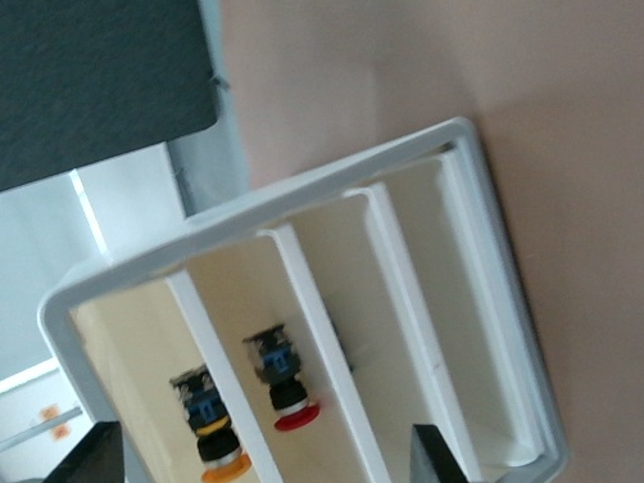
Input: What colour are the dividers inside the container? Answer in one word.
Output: White
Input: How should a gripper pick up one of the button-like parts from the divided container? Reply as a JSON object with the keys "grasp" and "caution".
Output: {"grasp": "close the jaws gently around the sides of the part's body and lift it straight out", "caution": "avoid hitting the dividers or pressing on the coloured cap"}
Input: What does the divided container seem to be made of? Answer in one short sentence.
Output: It seems to be made of plastic.
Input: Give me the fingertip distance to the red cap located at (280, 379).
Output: roughly 8.6 inches
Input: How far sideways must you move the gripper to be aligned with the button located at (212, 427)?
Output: About 1.9 inches left, I think.
